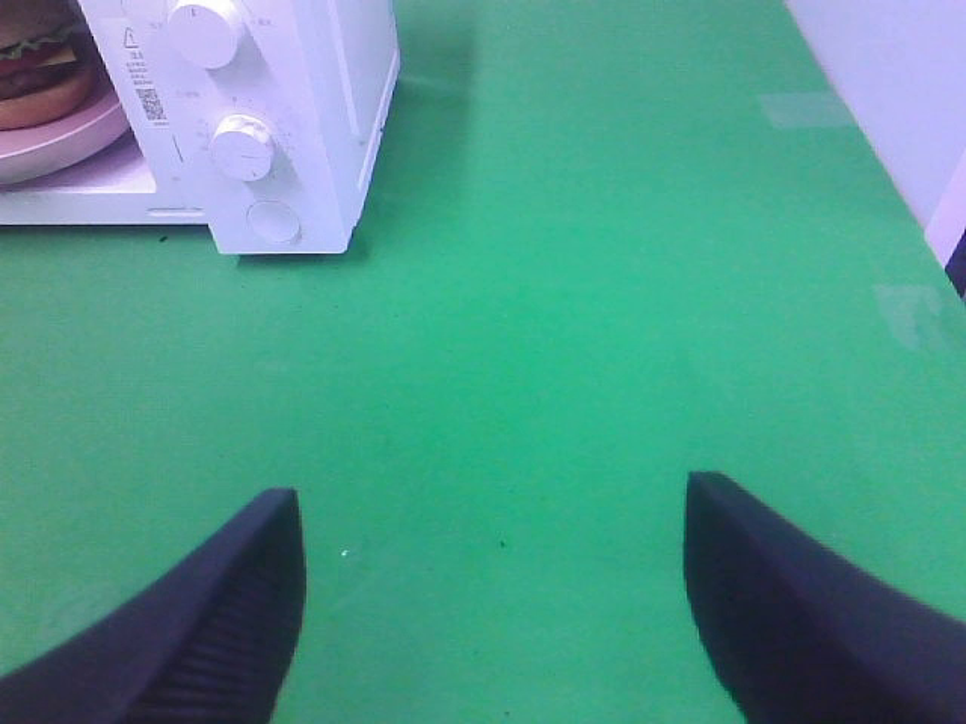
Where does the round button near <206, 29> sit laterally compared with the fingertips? 13.9 cm left, roughly.
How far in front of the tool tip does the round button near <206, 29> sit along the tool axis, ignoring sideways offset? The round button near <206, 29>: 33.1 cm.
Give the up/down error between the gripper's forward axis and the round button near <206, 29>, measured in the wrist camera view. Go 7.9 cm up.
